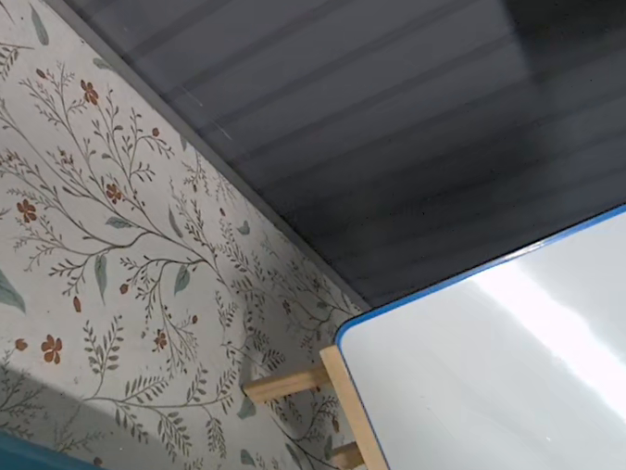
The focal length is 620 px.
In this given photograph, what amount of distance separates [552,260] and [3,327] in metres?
0.395

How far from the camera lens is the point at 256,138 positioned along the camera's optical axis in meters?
0.624

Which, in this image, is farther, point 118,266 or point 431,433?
point 431,433

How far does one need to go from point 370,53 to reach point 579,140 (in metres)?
0.235

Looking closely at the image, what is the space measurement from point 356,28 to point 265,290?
9.29 inches

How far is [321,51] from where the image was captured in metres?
0.548

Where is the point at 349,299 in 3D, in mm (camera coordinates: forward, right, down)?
(801, 37, 74)

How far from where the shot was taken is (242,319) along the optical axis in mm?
550

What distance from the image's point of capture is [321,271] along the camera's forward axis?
0.756 meters

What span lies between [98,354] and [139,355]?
0.039m

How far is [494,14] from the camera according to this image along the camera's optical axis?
0.538 m

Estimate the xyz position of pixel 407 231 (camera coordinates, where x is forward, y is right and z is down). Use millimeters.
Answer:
(771, 101, -5)

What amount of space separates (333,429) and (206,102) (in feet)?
1.077

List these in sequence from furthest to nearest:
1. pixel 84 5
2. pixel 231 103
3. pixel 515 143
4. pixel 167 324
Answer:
pixel 515 143 → pixel 231 103 → pixel 84 5 → pixel 167 324

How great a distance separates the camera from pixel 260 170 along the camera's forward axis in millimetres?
662

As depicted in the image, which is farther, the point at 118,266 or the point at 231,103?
the point at 231,103

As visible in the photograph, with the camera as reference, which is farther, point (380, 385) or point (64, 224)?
point (380, 385)

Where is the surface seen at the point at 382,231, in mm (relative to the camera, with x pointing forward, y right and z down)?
(768, 73, -5)

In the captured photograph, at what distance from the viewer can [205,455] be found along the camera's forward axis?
0.445 meters

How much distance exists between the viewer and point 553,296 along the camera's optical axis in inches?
20.48

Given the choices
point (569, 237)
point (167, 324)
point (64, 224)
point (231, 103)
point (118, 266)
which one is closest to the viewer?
point (64, 224)

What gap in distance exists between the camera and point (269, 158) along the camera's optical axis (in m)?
0.650

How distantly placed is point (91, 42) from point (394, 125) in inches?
11.80
